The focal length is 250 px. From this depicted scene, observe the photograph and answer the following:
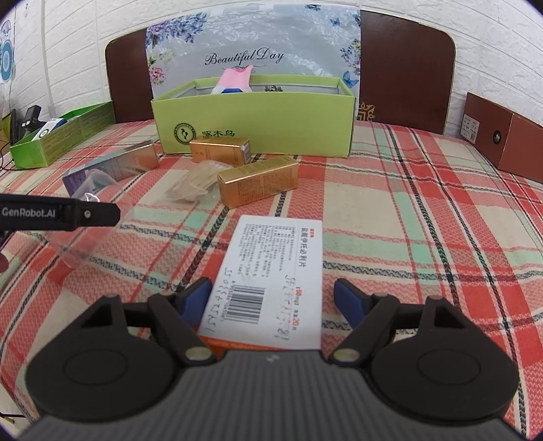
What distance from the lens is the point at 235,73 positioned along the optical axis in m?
0.381

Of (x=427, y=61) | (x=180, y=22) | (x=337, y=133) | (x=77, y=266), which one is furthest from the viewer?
(x=180, y=22)

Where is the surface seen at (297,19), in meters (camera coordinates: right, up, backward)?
(0.049, 0.383, -0.370)

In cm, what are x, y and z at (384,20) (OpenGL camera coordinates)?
(21.5, 38.1, -33.3)

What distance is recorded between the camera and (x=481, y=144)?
0.346 m

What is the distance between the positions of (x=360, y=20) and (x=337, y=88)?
165 mm

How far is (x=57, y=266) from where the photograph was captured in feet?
0.565

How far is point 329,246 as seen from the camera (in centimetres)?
19.5

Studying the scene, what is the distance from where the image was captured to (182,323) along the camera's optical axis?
7.0cm

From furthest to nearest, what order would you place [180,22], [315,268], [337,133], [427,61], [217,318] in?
[180,22] → [427,61] → [337,133] → [315,268] → [217,318]

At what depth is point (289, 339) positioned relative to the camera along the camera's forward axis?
0.380 ft

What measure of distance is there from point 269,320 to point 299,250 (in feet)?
0.182

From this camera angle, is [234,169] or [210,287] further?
[234,169]

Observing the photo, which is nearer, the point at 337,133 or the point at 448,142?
the point at 337,133

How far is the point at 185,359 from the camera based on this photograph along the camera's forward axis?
0.176ft

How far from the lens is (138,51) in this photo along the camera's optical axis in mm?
448

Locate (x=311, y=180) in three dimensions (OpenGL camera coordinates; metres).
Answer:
(0.044, 0.043, -0.275)

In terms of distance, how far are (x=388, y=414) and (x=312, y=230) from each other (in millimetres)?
151

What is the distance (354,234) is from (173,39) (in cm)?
54.6

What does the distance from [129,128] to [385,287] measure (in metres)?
0.595

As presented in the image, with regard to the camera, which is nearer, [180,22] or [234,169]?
[234,169]

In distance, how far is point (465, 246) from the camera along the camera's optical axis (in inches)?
7.40

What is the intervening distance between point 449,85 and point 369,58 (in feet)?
0.598
